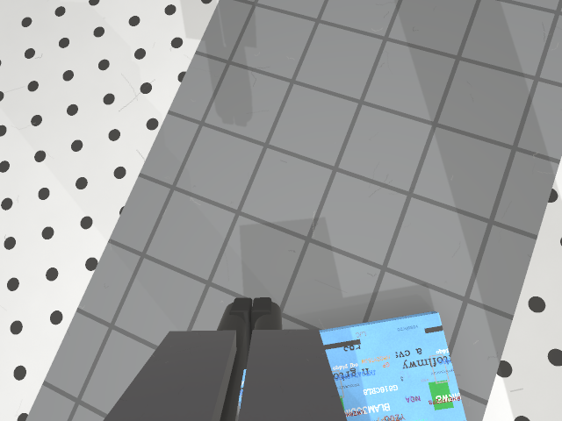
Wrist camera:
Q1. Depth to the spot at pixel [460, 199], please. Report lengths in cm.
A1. Around 23.2 centimeters.

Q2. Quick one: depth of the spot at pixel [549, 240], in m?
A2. It's roughly 0.221 meters from the lens.

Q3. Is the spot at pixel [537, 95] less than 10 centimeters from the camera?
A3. No.

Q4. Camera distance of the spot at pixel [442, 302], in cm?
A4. About 22.2 centimeters.

